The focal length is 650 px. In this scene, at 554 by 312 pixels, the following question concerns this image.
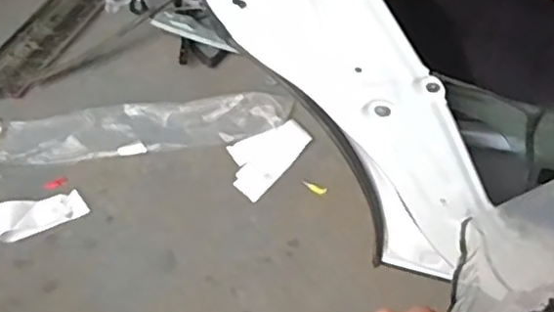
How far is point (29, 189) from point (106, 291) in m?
0.372

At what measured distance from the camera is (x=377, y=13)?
1.969ft

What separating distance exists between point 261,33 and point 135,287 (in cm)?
99.8

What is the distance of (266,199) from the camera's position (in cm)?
166.1

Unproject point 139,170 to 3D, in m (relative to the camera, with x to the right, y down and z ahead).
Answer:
(-0.343, 0.037, 1.699)

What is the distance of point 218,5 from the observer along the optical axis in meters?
0.653

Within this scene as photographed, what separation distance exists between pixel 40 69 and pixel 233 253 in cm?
84.1

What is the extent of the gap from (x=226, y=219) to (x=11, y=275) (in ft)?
1.630

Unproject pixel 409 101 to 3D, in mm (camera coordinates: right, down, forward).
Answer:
(140, -57, 670)

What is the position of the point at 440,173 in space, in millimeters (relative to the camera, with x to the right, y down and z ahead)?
(191, 20, 745)

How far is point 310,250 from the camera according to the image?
1.537 meters

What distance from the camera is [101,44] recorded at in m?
1.982

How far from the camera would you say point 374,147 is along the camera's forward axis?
29.12 inches

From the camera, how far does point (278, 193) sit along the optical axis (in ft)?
5.461

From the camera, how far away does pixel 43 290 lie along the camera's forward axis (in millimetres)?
1523

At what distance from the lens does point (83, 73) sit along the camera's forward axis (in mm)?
1920
